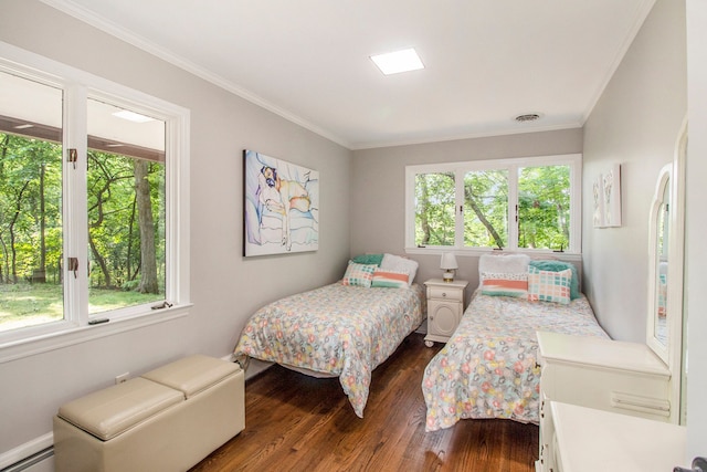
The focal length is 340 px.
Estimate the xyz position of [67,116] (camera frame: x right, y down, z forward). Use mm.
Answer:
(-1543, -645, 1848)

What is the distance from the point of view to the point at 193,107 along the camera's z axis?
245cm

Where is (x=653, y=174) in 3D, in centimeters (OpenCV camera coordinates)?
(145, -30, 165)

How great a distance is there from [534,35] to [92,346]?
10.1 feet

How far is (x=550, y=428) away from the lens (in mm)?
1353

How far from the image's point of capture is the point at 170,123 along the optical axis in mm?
2377

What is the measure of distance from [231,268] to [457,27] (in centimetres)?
231

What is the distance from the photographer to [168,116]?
2.34 meters

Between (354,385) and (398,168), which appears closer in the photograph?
(354,385)

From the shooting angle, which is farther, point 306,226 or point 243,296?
point 306,226

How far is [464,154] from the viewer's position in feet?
13.6

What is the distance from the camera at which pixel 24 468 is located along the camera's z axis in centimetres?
162

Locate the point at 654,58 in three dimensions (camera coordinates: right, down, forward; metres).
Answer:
(1.45, -0.86, 1.65)

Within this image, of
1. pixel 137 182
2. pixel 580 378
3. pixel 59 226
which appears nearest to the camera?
pixel 580 378

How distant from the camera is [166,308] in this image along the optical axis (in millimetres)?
2275

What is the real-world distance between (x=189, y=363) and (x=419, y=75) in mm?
2529

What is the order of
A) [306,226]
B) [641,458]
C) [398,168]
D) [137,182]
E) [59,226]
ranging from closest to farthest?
[641,458] < [59,226] < [137,182] < [306,226] < [398,168]

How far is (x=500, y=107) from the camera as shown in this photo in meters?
3.21

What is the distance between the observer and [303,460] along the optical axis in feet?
6.33

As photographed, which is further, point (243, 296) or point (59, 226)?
point (243, 296)

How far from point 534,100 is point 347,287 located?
2.59 m

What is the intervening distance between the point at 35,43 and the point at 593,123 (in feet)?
12.9

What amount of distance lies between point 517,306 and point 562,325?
557 millimetres
